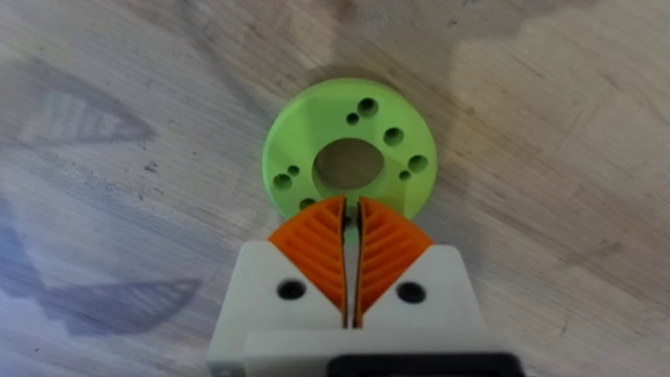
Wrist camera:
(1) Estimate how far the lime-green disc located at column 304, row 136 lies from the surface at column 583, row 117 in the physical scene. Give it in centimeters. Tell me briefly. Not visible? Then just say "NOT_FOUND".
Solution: Close to 14.6 centimeters.
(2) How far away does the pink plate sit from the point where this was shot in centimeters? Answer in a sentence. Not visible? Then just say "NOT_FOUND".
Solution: NOT_FOUND
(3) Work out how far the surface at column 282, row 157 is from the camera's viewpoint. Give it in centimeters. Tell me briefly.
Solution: Close to 20.3 centimeters.
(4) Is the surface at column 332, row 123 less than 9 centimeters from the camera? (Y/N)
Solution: N
